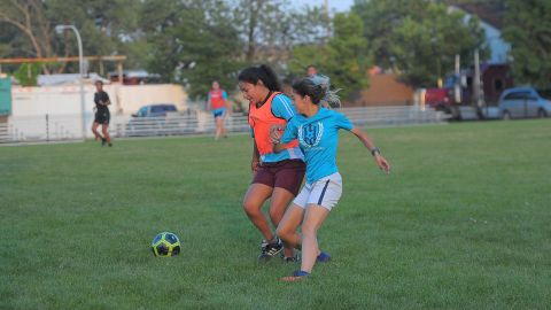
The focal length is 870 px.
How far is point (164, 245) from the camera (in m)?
8.117
